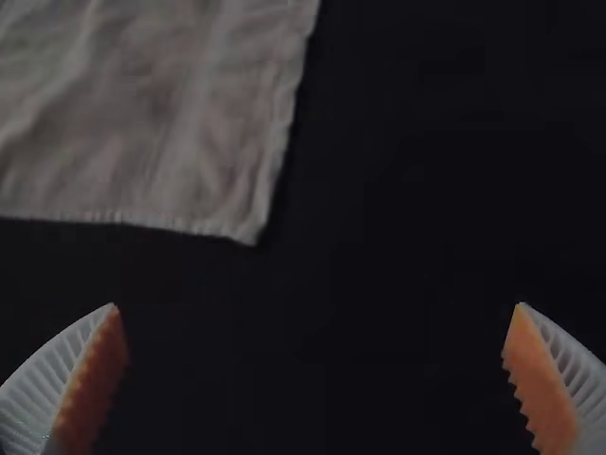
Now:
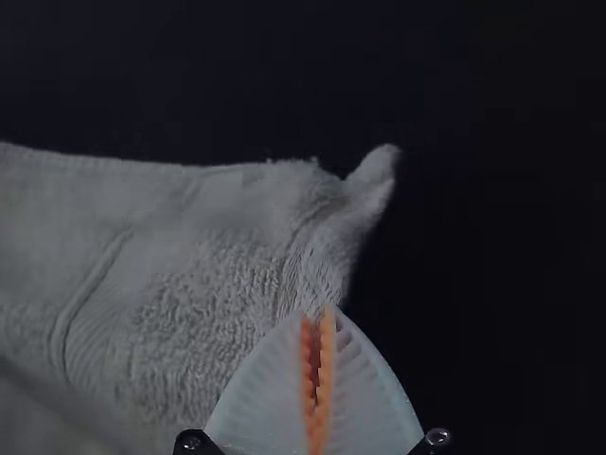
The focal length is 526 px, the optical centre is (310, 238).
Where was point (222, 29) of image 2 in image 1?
out of view
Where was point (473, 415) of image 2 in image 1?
[354, 58]
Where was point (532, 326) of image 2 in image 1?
[379, 21]
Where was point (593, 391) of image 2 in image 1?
[426, 44]
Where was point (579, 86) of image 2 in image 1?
out of view
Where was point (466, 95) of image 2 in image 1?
out of view
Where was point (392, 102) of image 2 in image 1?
out of view
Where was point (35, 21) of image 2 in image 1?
out of view
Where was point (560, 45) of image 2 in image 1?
out of view
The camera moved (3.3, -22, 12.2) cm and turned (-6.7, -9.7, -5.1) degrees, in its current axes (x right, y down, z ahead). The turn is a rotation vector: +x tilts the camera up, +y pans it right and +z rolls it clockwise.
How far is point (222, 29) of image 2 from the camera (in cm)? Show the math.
Match in image 1: out of view, so can't triangulate
Estimated depth: about 27.3 cm
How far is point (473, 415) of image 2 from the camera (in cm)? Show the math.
Match in image 1: (354, 58)
Lens distortion: too large to triangulate
Estimated depth: about 18.2 cm
